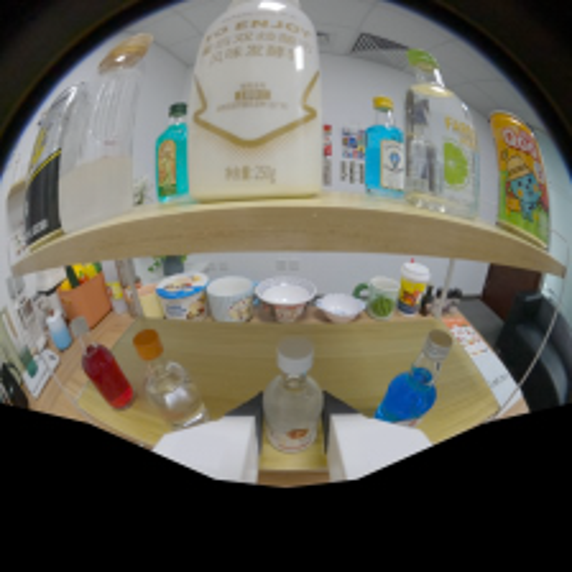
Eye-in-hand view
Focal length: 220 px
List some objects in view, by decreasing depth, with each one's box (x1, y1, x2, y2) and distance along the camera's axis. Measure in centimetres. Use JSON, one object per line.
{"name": "white bowl", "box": [317, 294, 365, 322], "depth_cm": 58.8}
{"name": "white bowl", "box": [255, 276, 317, 322], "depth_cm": 58.0}
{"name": "white yogurt bottle", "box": [398, 260, 429, 317], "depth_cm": 52.1}
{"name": "white mug", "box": [207, 276, 255, 322], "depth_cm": 50.0}
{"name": "white yogurt cup", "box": [156, 273, 209, 322], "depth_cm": 49.1}
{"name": "teal liquid bottle", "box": [156, 102, 192, 204], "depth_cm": 15.8}
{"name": "blue liquid bottle", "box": [365, 97, 406, 199], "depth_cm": 13.4}
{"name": "clear bottle with orange cap", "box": [133, 329, 209, 429], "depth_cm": 11.9}
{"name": "blue liquid bottle", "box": [375, 329, 452, 426], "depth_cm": 11.8}

